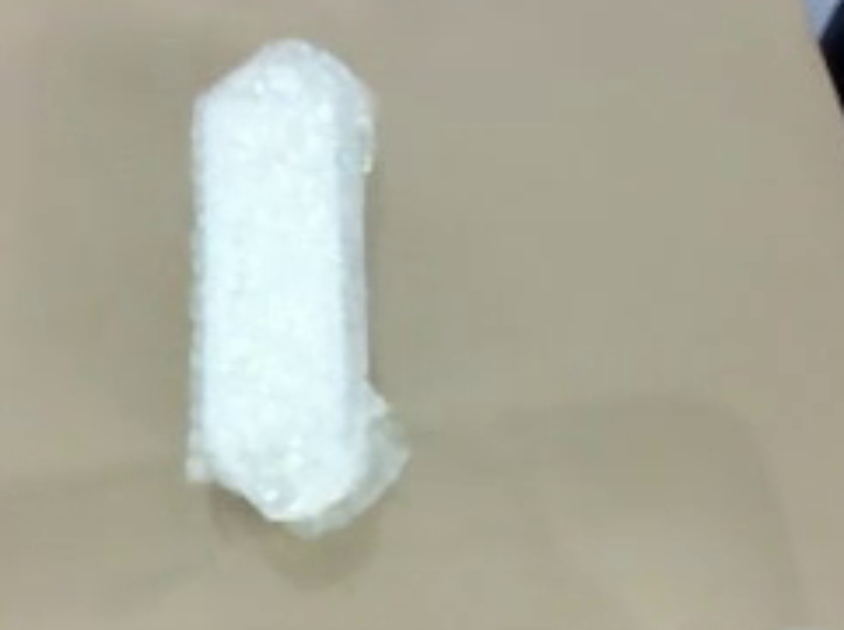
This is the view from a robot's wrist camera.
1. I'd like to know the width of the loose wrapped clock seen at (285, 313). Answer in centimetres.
about 6.0 cm
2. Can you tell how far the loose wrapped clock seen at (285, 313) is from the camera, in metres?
about 0.425 m
